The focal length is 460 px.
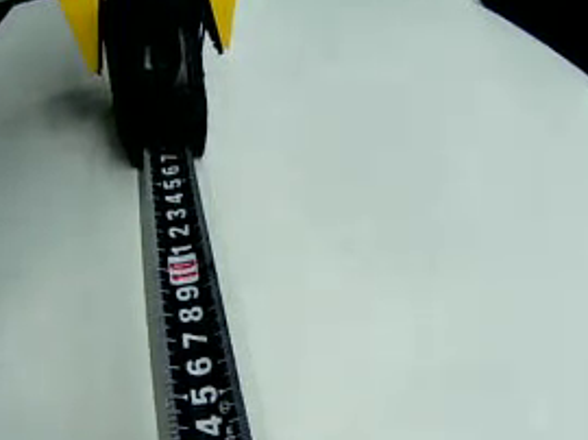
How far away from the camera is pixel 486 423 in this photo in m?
0.139

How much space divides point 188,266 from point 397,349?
0.081m

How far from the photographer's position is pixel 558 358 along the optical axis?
160 millimetres

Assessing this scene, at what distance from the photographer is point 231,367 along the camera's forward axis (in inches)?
5.48

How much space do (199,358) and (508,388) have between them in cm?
11.2

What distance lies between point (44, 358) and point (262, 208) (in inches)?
4.33

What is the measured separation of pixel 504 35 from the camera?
43.0 centimetres

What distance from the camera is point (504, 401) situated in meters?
0.145

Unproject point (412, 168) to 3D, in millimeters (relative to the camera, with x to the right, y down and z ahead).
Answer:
(61, -28, 234)

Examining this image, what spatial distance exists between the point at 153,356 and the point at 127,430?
2.7 centimetres

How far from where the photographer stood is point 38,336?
0.147m

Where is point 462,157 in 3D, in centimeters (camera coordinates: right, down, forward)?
(9.5, -3.7, 24.7)

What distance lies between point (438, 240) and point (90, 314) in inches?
5.82

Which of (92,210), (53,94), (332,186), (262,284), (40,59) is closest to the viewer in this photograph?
(262,284)

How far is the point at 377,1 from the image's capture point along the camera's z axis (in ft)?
1.465

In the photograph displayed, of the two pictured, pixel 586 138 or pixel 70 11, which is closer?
pixel 70 11

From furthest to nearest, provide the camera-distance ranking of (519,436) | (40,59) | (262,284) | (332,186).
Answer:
(40,59)
(332,186)
(262,284)
(519,436)

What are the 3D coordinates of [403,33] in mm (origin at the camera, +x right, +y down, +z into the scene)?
(100, -166, 380)

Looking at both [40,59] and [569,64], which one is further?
[569,64]

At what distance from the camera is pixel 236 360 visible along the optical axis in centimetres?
14.9

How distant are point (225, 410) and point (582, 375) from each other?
0.143 meters

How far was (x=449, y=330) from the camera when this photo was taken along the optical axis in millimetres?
165

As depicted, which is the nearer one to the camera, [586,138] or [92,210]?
[92,210]
